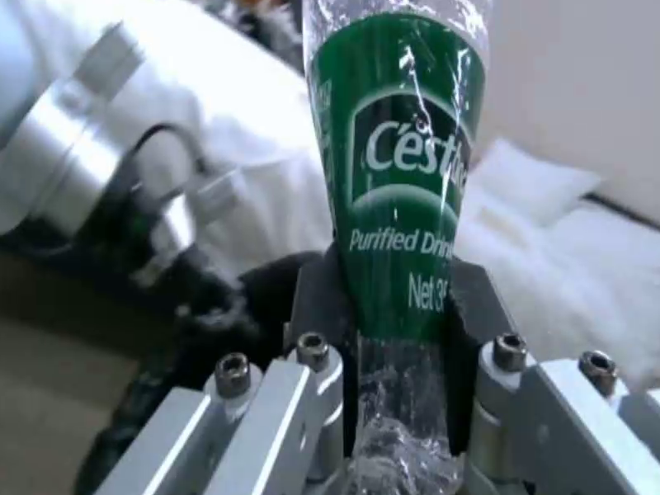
Input: camera distance: pixel 624,280 less than pixel 624,190?
Output: yes
Input: please estimate depth for pixel 657,232
Measure in meters.
Output: 1.40
Input: what is distance between pixel 558,208 and pixel 624,101
Measure in meters.
Output: 0.50
Input: What's the z-distance of pixel 84,329 from the camera, in meters?
Output: 0.95
Input: Would you say pixel 624,101 sits under 0.9 metres away from the camera?
Output: no
Input: I'm trying to figure out if pixel 558,208 or pixel 541,87 is closer to the camera. Which?
Output: pixel 558,208
Input: Estimate the real-world distance between pixel 541,87 and pixel 84,329. Measure in meters.
Output: 2.33
Input: what's the real distance pixel 657,232 to pixel 624,190
Measure in meters.
Output: 0.31
